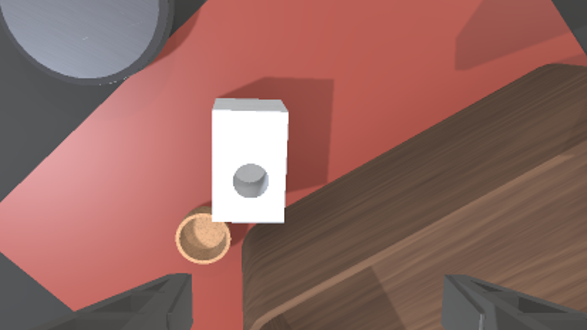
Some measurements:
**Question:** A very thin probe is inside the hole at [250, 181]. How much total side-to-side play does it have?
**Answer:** ~2 cm.

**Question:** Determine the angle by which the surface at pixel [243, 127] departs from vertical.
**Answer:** ~90°.

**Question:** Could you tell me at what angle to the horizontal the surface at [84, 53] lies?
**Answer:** ~0°.

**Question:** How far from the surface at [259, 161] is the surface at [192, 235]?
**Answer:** ~9 cm.

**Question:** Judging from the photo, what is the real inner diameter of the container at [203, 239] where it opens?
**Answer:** ~3 cm.

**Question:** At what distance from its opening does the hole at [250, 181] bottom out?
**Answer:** ~3 cm.

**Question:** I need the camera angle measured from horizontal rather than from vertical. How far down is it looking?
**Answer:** ~75°.

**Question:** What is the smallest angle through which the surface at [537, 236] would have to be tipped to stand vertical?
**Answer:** ~90°.

